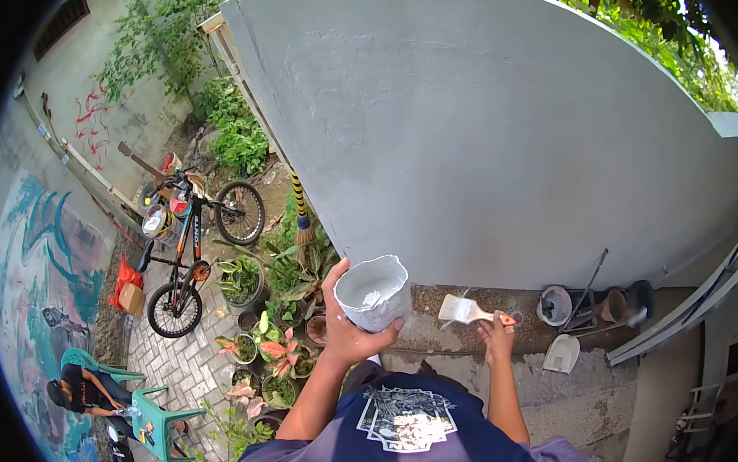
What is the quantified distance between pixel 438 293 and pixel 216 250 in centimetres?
176.3

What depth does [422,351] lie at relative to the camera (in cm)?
136.5

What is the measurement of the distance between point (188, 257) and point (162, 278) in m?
0.379

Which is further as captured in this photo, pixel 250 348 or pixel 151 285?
pixel 151 285

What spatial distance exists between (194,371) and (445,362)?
1805mm

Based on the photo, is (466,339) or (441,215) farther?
(466,339)

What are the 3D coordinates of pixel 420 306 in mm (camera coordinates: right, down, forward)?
(304, 451, 1486)

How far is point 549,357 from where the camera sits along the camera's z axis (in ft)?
3.896

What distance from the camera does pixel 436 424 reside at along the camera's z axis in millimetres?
250

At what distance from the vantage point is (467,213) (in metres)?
0.886

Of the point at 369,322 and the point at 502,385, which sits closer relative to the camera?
the point at 369,322

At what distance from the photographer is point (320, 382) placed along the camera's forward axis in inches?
13.38

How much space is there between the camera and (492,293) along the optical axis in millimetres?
1481

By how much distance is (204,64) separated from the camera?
7.101 feet

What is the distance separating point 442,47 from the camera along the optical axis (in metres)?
0.361

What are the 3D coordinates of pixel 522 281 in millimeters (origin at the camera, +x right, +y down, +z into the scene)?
(910, 292, 1318)

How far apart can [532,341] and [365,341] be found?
5.014 feet

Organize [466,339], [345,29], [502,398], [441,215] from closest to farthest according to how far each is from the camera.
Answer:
[345,29]
[502,398]
[441,215]
[466,339]

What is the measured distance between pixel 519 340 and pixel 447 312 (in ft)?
3.625

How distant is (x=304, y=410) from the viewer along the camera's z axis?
33.4cm

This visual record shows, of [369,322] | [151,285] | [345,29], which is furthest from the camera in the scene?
[151,285]

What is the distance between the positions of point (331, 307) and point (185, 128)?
338.8 centimetres

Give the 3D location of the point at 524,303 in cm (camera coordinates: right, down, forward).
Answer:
(100.1, 46.3, 140.8)
